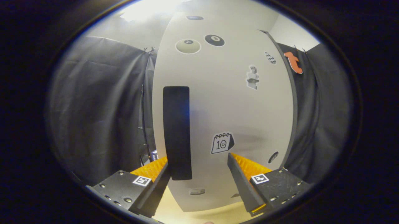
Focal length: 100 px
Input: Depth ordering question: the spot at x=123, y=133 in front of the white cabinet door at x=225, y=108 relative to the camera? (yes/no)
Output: no
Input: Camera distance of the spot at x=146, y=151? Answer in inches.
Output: 34.2 inches
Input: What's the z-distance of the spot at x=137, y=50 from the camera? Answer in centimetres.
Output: 70.5 centimetres
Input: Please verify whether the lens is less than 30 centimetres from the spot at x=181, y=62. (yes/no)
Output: yes
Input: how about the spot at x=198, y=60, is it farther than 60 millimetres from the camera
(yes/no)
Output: yes
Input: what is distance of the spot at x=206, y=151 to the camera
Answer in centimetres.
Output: 14.8 centimetres
